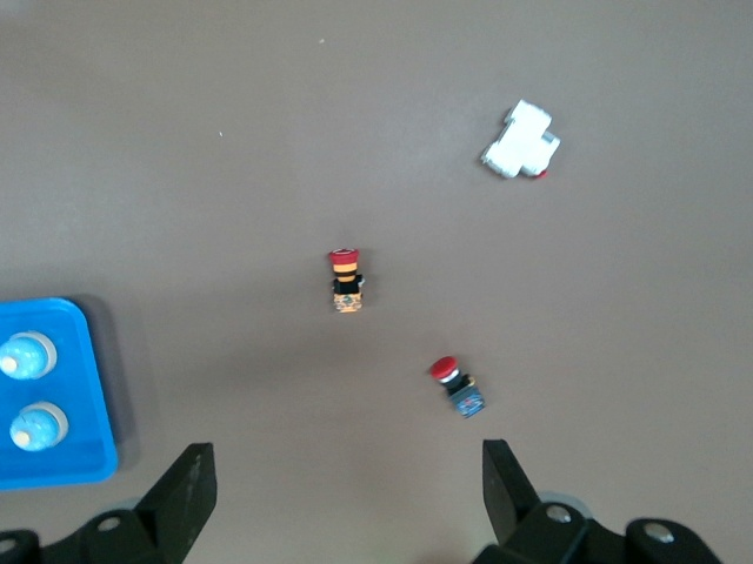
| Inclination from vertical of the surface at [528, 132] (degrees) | 89 degrees |
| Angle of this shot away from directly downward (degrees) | 11 degrees |
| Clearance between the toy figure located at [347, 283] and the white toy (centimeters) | 18.4 centimetres |
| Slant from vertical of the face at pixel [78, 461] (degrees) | 41 degrees |
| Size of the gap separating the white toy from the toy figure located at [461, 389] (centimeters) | 23.6 centimetres |
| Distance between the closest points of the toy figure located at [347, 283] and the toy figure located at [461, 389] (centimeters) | 12.5 centimetres |
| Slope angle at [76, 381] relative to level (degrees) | 1 degree |
